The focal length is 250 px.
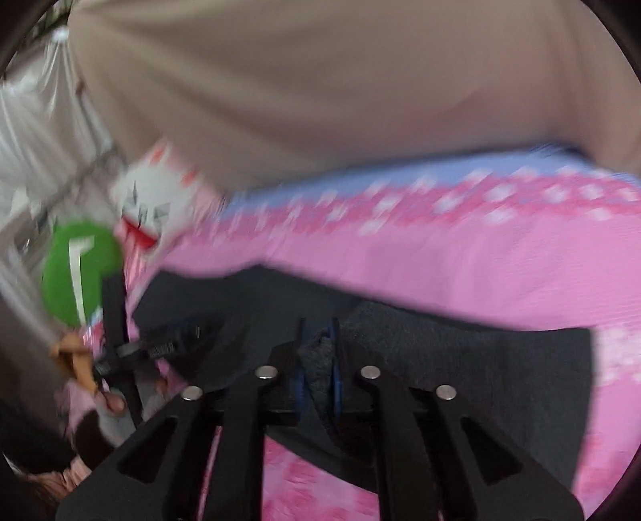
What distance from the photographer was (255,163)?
0.595m

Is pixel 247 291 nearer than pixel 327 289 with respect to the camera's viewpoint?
No

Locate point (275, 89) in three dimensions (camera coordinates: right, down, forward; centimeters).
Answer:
(-7.9, -31.1, 36.5)

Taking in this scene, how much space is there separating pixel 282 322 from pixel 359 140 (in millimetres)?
354

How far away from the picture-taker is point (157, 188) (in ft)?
2.079

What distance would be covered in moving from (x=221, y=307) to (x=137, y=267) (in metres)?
0.569

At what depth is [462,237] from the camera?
27.8 cm

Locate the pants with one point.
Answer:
[461,369]

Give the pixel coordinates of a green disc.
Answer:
(80, 273)

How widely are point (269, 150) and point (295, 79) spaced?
22.2 cm

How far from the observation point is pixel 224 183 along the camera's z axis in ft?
2.373

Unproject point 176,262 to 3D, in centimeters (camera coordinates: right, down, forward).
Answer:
(-39.4, 0.7, 60.3)

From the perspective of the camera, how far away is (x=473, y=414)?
0.162ft

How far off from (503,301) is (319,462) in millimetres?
221

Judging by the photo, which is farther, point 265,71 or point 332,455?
point 265,71

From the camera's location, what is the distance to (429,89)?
0.930 ft

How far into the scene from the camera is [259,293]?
34.1 centimetres

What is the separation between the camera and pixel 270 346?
267mm

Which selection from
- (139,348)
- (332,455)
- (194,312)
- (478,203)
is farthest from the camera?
(194,312)
